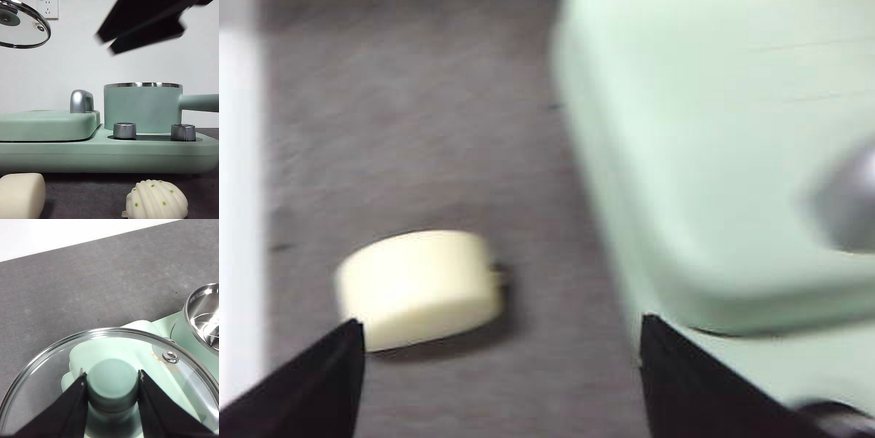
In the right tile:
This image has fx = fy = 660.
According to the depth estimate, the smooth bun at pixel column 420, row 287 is 251 mm from the camera.
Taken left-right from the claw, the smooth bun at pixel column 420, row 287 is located 32 mm to the left.
